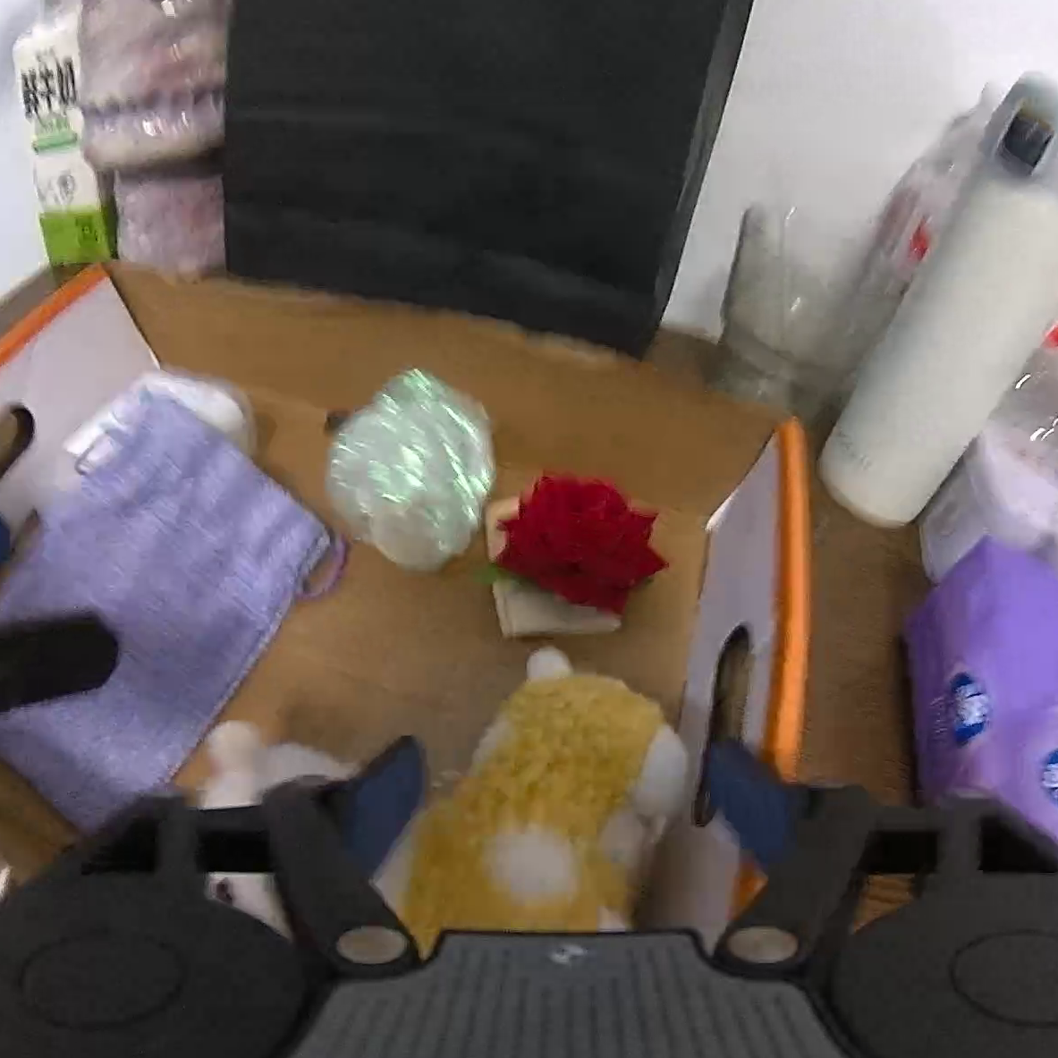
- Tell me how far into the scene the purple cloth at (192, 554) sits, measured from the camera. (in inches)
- 8.3 inches
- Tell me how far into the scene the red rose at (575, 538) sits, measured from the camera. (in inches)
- 9.0 inches
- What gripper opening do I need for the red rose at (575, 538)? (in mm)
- 53 millimeters
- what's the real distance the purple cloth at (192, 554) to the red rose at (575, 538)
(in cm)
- 13.8 centimeters
